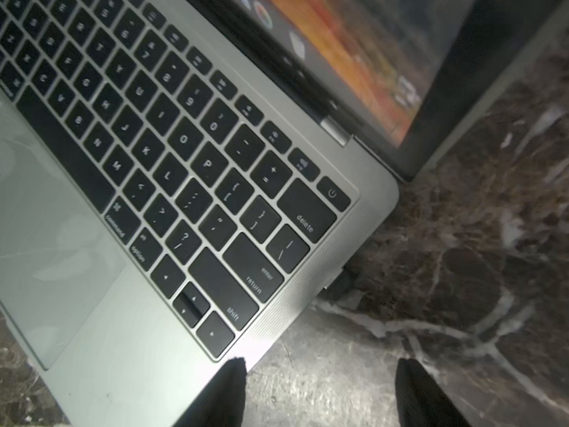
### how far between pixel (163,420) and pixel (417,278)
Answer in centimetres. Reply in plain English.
Between pixel (163,420) and pixel (417,278), the distance is 15.0 cm.

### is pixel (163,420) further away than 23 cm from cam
No

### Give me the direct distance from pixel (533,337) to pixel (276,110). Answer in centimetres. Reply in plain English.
Taking depth into account, pixel (533,337) and pixel (276,110) are 14.7 cm apart.

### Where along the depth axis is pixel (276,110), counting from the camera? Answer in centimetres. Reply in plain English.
The distance from the camera to pixel (276,110) comes out to 13.4 cm.

